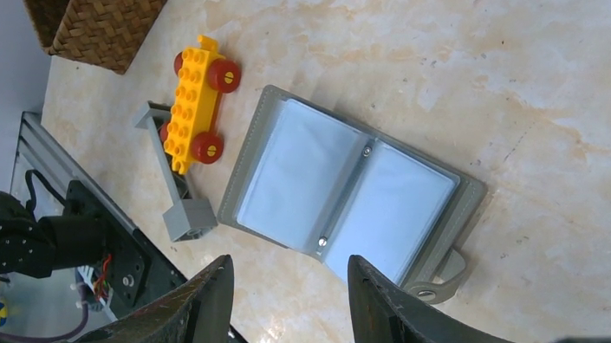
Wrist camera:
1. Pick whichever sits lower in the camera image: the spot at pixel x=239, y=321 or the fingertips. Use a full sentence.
In the camera image, the spot at pixel x=239, y=321 appears lower than the fingertips.
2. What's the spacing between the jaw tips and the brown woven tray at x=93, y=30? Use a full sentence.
The brown woven tray at x=93, y=30 lies roughly 13.8 in from the fingertips.
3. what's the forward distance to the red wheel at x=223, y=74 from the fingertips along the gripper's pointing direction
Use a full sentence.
The approach-axis offset between the TCP and the red wheel at x=223, y=74 is 8.2 in.
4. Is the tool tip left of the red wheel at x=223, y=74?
no
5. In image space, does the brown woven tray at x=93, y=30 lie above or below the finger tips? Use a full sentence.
In the frame, the brown woven tray at x=93, y=30 is above the finger tips.
